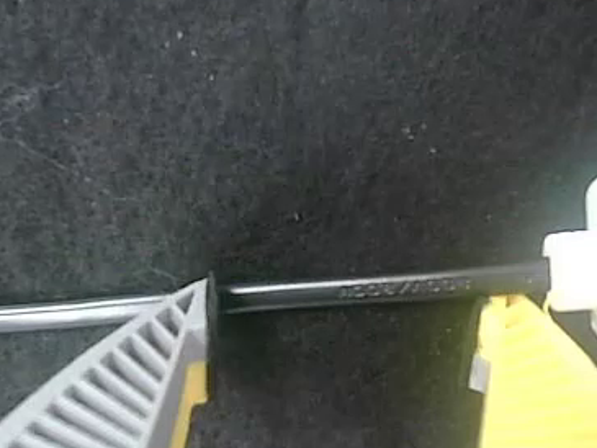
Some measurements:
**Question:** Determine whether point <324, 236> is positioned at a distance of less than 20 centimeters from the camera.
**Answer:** yes

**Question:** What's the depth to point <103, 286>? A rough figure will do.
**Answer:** 12 centimeters

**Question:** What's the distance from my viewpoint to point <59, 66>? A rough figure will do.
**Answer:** 12 centimeters

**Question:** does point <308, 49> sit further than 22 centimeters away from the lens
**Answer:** no

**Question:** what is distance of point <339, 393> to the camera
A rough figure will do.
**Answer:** 13 centimeters

